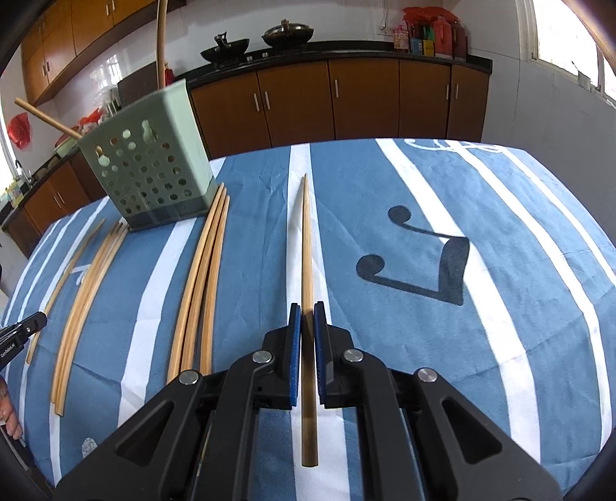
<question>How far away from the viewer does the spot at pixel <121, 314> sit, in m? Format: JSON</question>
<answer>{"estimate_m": 0.165}</answer>
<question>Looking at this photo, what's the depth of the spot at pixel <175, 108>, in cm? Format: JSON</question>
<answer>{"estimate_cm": 16.2}</answer>
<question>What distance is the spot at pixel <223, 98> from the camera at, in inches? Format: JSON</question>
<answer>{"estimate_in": 41.7}</answer>
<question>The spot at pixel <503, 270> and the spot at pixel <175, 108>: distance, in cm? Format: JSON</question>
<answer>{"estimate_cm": 32.2}</answer>
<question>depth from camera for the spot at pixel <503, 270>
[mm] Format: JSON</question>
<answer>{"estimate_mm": 151}</answer>
